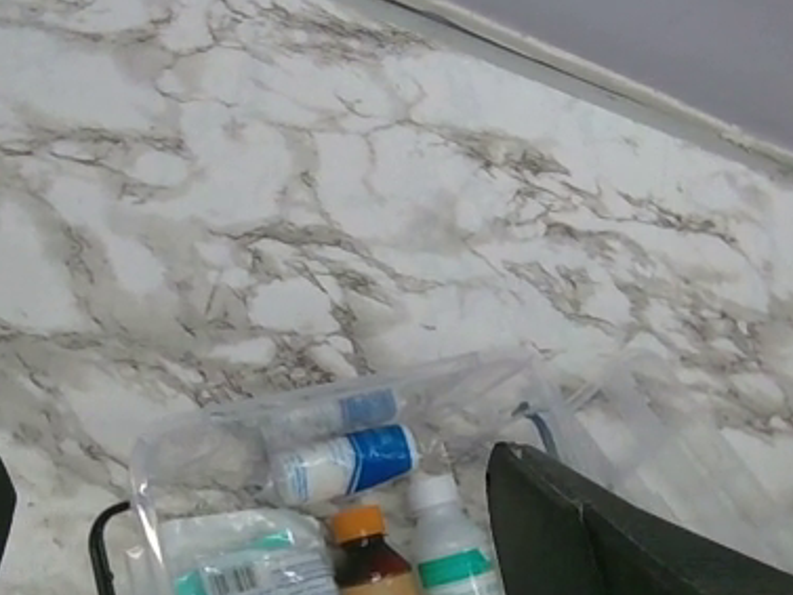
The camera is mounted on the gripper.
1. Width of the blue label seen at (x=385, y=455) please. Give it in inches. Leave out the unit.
1.3
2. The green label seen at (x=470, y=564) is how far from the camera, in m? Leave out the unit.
0.450
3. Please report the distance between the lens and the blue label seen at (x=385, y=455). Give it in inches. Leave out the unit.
18.6
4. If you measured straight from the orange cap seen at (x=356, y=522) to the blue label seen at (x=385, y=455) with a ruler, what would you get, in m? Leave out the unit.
0.043
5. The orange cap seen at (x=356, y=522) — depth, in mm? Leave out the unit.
456
